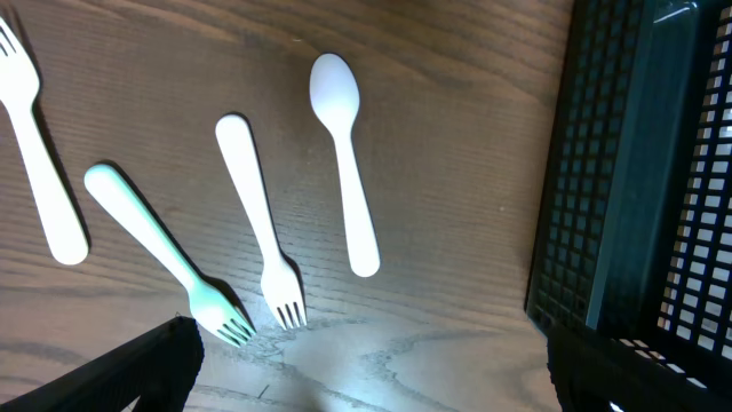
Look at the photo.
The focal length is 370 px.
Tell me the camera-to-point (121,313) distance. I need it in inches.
10.4in
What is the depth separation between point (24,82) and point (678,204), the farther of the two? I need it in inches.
2.1in
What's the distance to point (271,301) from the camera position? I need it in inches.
10.7in
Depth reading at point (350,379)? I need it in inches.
11.4in
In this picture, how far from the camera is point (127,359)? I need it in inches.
2.8in
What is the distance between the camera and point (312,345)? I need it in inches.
11.2in
